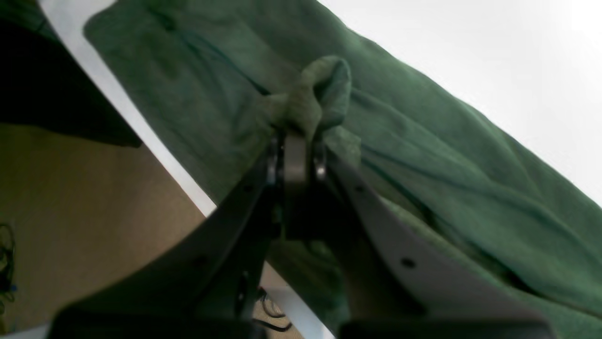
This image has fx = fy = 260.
Prompt: Order the point at [35, 138] and the point at [508, 254] by distance to the camera: which is closest?
Response: the point at [508, 254]

Prompt: How much farther away does the point at [35, 202] sit than the point at [529, 17], in mm?
Response: Just about 1045mm.

Prompt: distance from camera to the point at [434, 113], in mm?
Response: It's 177mm away.

Prompt: From where this photo was taken, how far away is the point at [383, 173], in mm?
Response: Roughly 178mm.

Prompt: How far is the point at [429, 31] from where the picture was taken, in mm?
Response: That's 183mm.

